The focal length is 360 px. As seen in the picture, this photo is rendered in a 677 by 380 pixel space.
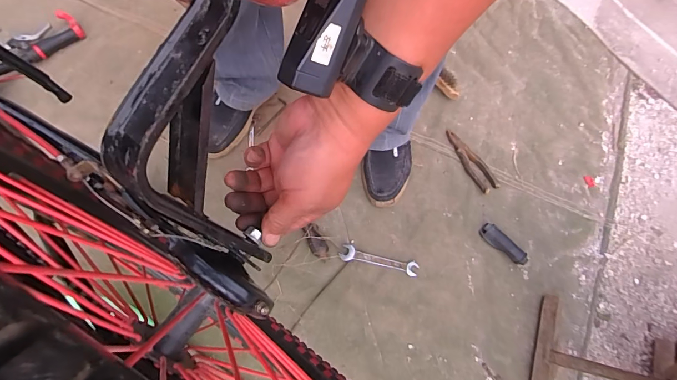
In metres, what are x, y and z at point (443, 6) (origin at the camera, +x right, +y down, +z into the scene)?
(0.064, -0.112, 0.219)

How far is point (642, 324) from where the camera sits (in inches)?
26.52

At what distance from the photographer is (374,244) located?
734 mm

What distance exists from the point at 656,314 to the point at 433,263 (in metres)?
0.419

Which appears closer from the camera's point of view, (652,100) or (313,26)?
(313,26)

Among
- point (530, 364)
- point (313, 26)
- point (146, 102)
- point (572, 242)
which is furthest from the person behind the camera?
point (572, 242)

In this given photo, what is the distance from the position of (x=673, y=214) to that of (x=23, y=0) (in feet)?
5.363

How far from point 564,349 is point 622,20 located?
911 millimetres

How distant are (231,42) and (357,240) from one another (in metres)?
0.450

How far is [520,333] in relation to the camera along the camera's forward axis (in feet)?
2.179

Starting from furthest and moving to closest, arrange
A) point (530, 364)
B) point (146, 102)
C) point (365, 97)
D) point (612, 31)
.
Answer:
point (612, 31)
point (530, 364)
point (365, 97)
point (146, 102)

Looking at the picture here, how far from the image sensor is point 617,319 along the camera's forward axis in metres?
0.685

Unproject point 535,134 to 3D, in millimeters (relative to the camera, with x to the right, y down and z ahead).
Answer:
(456, -128, 838)

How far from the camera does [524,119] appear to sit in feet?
2.800

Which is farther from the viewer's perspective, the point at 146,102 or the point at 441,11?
the point at 441,11

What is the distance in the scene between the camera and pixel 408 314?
678mm

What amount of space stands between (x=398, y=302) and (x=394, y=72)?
0.540m

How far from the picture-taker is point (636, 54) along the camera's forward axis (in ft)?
3.162

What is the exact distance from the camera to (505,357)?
2.103 ft

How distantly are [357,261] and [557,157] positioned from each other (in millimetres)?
514

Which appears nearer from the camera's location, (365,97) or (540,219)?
(365,97)

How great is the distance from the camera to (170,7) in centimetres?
96.3

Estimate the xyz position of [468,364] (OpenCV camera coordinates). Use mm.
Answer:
(232, 312, 643)
